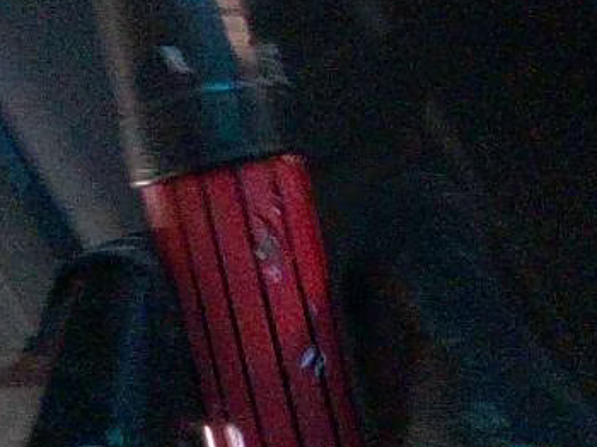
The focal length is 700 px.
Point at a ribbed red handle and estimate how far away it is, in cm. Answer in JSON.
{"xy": [237, 227], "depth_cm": 8.1}
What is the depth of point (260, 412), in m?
0.084
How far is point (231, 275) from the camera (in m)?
0.082
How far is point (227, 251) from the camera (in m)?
0.082
